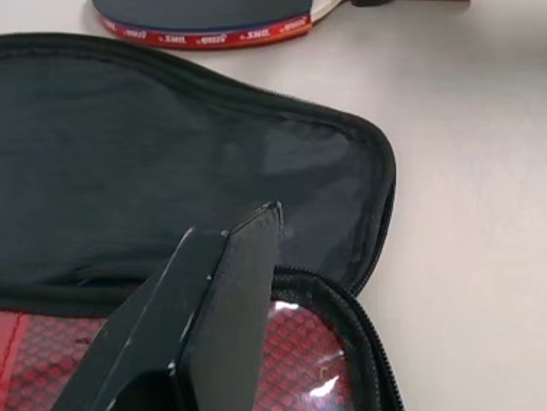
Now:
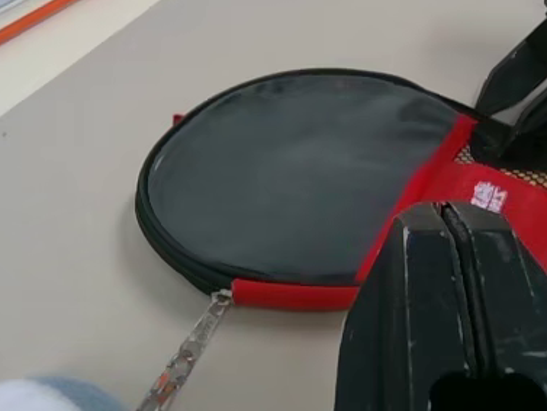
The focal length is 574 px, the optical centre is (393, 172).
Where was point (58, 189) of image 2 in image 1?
out of view
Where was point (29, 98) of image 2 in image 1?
out of view
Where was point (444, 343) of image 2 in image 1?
on the gripper
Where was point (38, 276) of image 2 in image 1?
out of view
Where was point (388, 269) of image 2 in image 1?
on the gripper
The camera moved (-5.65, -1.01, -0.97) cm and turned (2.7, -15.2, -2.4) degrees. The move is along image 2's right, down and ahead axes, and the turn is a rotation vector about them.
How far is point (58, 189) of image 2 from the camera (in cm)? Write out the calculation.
In image 1: out of view, so can't triangulate
Depth ≈ 35.2 cm
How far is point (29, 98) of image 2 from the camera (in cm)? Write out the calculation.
In image 1: out of view, so can't triangulate
Depth ≈ 45.6 cm
